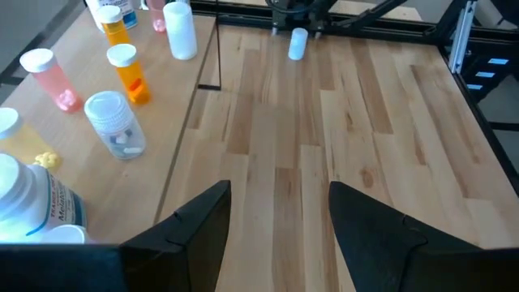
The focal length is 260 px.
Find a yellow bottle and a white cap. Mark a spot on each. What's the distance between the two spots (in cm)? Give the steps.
Yellow bottle: at (122, 53), depth ~ 25.6 cm
White cap: at (38, 61), depth ~ 23.9 cm
Gap across the image ~ 6.9 cm
Depth gap = 25.6 - 23.9 = 1.7 cm
Straight-line distance = sqrt(gap across the image**2 + depth gap**2) = sqrt(6.9**2 + 1.7**2) = 7.1 cm
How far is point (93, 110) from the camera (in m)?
0.211
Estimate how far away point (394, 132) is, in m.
0.493
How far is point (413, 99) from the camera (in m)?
0.548
